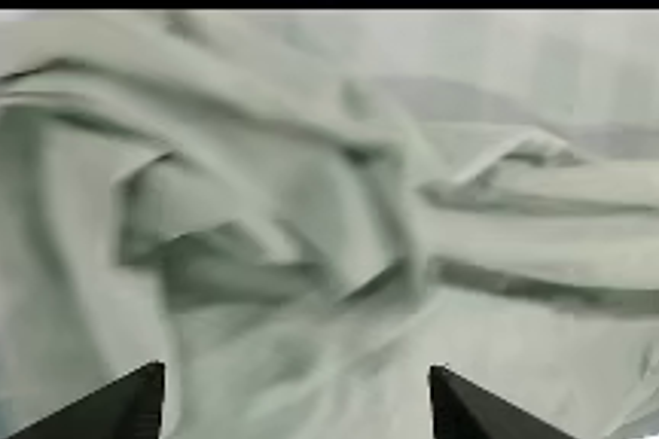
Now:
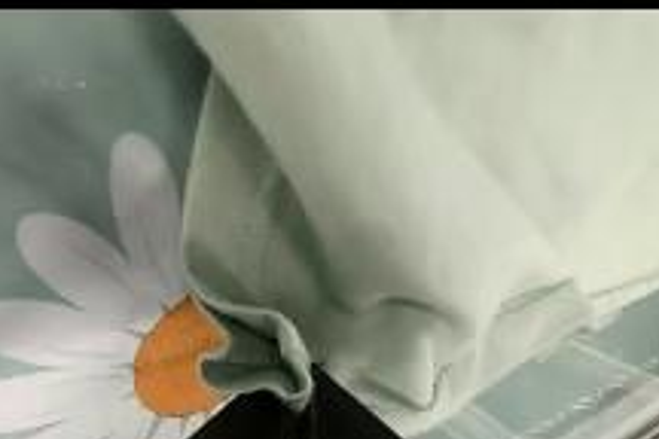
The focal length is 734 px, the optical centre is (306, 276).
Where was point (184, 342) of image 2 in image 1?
out of view
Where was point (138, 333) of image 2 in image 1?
out of view
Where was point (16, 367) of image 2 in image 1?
out of view
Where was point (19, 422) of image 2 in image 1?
out of view
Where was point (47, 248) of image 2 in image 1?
out of view
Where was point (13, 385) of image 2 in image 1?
out of view
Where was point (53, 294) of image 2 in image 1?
out of view
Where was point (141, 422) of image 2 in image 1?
out of view
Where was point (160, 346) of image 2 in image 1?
out of view
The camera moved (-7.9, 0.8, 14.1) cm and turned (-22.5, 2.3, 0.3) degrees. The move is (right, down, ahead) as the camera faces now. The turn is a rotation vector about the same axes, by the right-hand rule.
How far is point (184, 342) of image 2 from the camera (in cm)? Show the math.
Same point in image 1: out of view, so can't triangulate
Depth by eye ~ 17.7 cm
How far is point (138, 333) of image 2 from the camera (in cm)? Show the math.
Same point in image 1: out of view, so can't triangulate
Depth by eye ~ 16.7 cm
